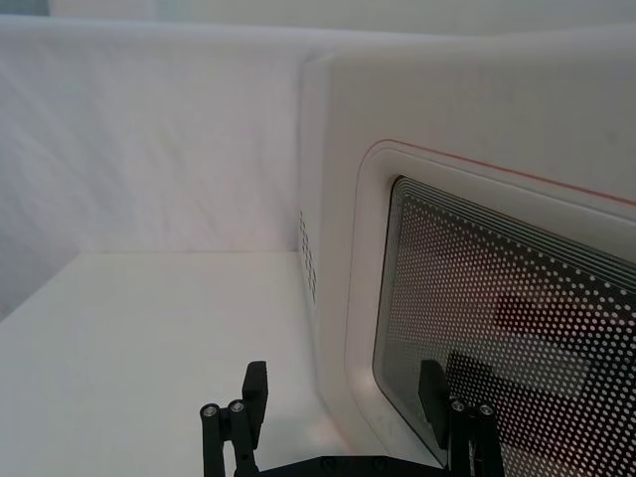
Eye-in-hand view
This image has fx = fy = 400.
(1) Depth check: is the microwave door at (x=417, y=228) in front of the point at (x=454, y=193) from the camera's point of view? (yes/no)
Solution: No.
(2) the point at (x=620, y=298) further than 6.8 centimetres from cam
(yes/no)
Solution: Yes.
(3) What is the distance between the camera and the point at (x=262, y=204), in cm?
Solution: 54.9 centimetres.
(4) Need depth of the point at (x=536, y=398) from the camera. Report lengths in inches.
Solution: 5.5 inches.
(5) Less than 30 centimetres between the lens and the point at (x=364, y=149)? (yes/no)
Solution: Yes.
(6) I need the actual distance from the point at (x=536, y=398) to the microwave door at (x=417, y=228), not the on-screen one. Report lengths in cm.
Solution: It's about 8.3 centimetres.
